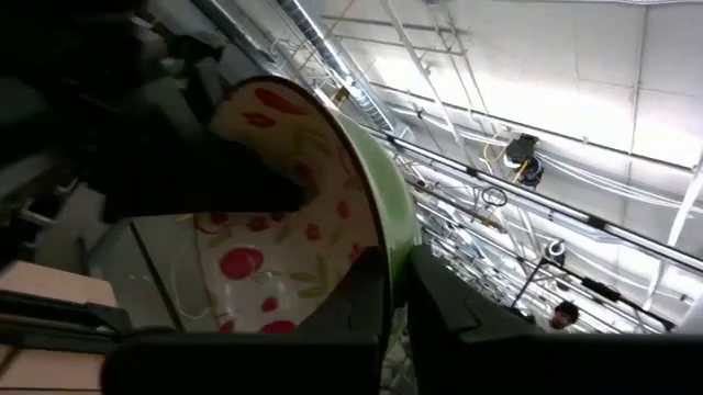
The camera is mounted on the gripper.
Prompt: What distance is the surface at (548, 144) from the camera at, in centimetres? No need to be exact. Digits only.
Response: 351

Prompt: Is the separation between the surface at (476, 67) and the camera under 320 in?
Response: Yes.

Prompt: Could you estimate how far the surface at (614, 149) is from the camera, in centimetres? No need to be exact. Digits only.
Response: 303

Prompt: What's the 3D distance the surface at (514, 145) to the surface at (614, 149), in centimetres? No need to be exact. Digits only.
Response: 87

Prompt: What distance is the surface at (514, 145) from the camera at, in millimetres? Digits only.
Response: 3654

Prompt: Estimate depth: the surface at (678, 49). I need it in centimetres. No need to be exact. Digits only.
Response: 216

